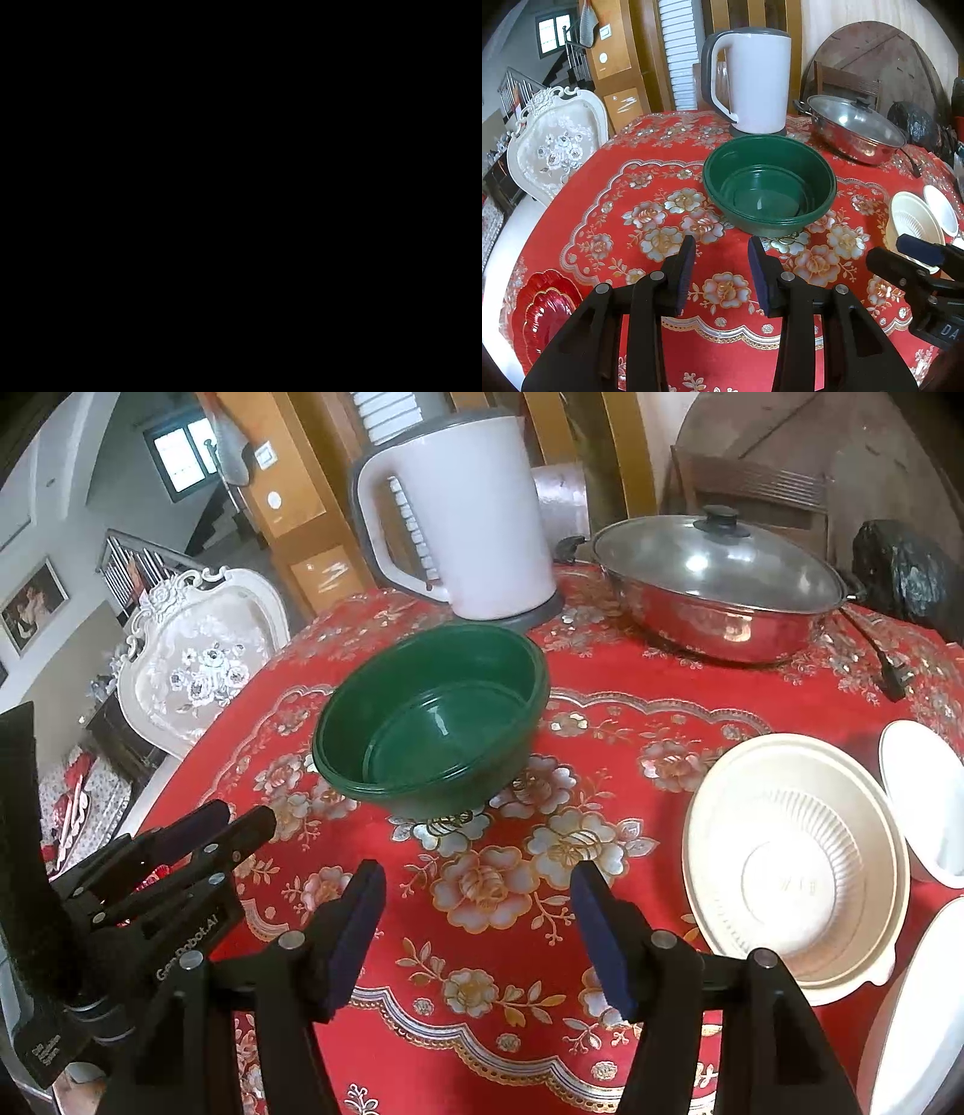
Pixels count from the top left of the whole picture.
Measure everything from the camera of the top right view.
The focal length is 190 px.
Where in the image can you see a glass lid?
(857,129)

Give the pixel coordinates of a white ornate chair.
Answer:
(551,147)

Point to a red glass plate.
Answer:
[545,305]

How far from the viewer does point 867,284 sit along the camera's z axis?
6.32 inches

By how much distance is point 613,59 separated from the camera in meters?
0.683

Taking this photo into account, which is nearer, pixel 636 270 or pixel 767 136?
pixel 636 270

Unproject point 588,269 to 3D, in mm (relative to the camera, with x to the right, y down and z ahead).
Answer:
(-191, 103, 205)

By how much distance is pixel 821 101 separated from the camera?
0.376 meters

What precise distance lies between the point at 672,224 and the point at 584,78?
3.603 meters

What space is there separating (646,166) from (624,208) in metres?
0.111

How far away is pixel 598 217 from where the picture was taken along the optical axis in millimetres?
273

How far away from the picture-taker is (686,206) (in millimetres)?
275

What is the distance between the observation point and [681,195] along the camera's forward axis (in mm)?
291

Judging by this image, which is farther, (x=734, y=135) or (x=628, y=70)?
(x=628, y=70)

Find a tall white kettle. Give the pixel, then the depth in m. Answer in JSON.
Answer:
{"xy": [753, 81], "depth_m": 0.297}

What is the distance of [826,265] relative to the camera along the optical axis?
191 mm

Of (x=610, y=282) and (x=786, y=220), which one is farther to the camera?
(x=610, y=282)

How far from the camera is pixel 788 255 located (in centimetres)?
20.8

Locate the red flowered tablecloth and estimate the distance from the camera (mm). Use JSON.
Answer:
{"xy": [633, 168], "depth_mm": 358}

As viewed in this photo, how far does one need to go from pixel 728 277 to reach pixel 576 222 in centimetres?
28.8

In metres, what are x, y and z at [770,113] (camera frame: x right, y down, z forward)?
(0.102, -0.173, 0.346)

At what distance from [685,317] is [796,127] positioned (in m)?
0.474
